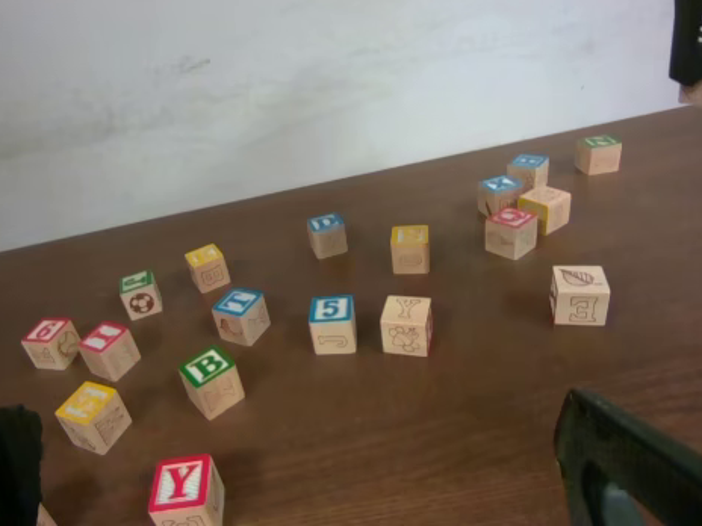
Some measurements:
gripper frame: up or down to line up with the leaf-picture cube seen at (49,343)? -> In the gripper's own frame, the vertical direction toward the leaf-picture cube seen at (49,343) is down.
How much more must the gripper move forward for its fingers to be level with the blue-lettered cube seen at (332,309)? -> It's 22.7 cm.
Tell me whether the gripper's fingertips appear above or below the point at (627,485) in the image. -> The gripper's fingertips appear above the point at (627,485) in the image.
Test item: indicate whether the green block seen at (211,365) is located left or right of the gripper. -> left
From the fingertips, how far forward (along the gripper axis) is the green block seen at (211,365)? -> 18.8 cm or so.
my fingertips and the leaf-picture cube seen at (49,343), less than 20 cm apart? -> No.
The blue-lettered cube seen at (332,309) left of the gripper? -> No.
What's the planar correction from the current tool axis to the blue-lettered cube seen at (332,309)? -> Shift 3.5 cm to the right and 11.7 cm down.
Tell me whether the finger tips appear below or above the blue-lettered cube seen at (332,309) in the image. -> In the image, the finger tips are below the blue-lettered cube seen at (332,309).
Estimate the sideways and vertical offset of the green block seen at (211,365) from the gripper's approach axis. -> To center the green block seen at (211,365) on the tool axis, the gripper moves 4.8 cm to the left and 13.6 cm down.
